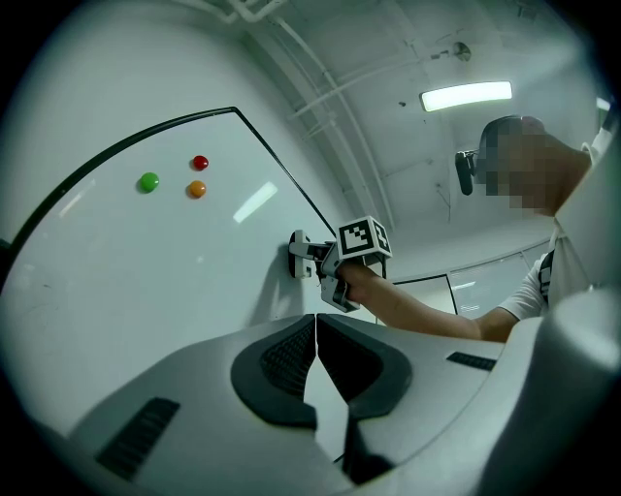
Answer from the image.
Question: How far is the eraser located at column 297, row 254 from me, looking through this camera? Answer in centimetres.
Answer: 30.6 centimetres, roughly.

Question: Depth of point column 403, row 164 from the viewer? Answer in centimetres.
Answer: Its depth is about 183.0 centimetres.

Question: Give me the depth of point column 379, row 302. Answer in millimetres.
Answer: Depth: 217 millimetres.

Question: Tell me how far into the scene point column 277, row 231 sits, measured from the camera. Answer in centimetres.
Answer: Somewhere near 35.0 centimetres.

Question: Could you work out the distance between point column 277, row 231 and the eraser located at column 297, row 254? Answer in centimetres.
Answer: About 8.8 centimetres, straight-line.

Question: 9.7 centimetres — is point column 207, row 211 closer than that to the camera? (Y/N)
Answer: N

